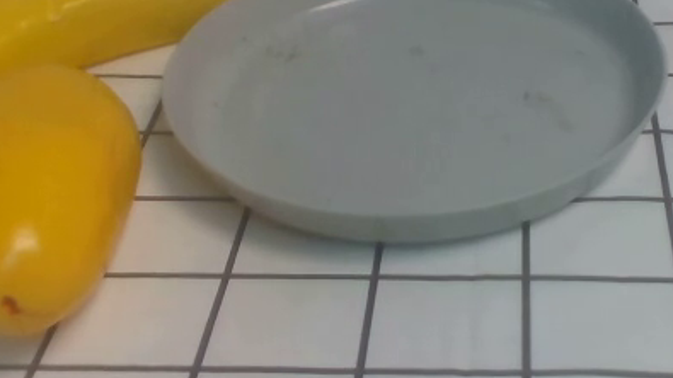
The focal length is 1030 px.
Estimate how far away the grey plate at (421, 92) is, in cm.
39.0
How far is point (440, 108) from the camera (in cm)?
40.3
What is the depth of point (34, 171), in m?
0.30
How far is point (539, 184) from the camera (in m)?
0.36
